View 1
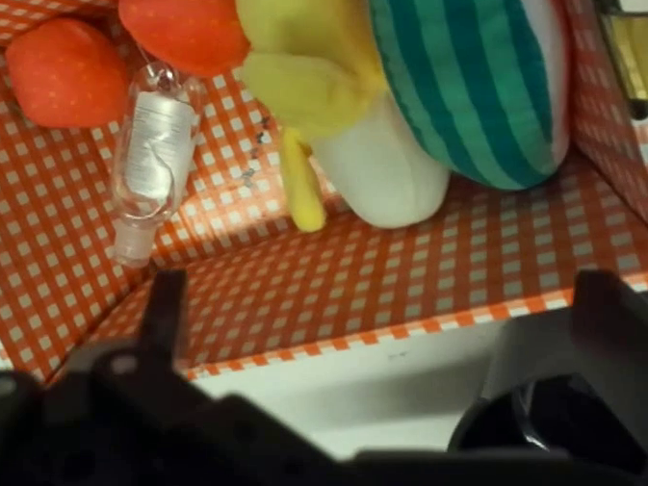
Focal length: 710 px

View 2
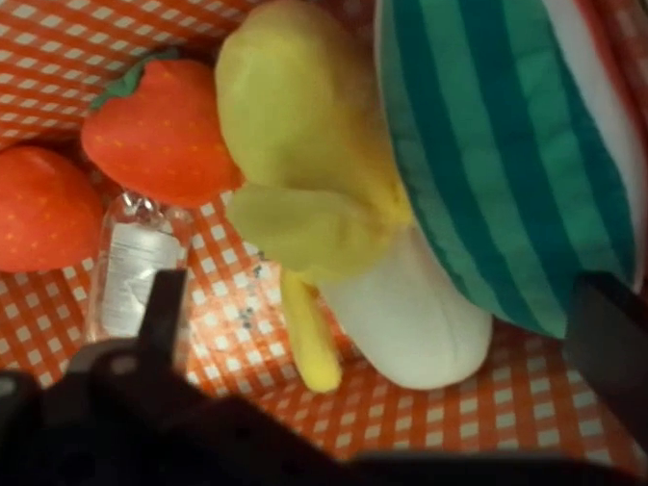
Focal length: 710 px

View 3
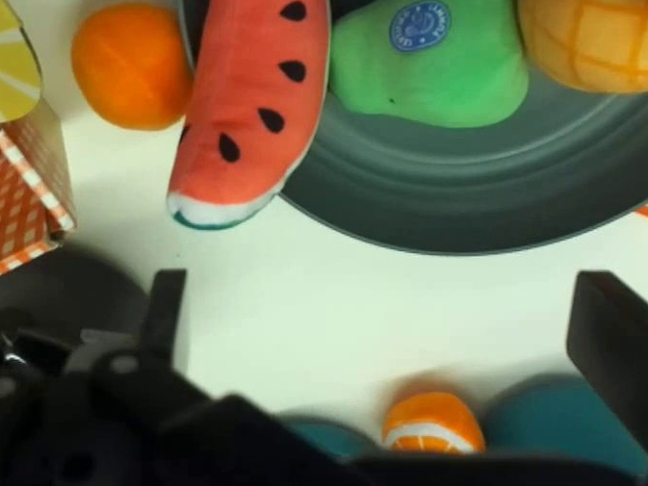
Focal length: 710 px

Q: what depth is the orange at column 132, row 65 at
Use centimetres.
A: 28 cm
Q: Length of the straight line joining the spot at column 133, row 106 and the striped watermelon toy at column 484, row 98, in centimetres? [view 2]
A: 12 cm
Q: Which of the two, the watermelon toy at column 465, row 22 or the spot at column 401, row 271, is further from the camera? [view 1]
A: the spot at column 401, row 271
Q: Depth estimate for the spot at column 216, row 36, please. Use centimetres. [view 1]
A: 27 cm
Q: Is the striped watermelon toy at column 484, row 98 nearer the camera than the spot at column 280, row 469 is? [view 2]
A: no
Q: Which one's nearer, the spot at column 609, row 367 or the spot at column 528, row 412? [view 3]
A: the spot at column 609, row 367
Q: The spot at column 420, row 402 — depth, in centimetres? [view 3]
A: 42 cm
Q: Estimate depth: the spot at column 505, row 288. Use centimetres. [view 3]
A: 41 cm
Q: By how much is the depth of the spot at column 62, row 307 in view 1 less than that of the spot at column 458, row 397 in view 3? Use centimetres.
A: 12 cm
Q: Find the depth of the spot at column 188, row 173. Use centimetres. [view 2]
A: 23 cm
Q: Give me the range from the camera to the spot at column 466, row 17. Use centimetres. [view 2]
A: 15 cm
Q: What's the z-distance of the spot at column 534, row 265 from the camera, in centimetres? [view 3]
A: 40 cm
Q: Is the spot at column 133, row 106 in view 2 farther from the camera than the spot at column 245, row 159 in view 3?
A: no
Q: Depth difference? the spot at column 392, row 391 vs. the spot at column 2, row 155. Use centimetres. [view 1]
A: 5 cm
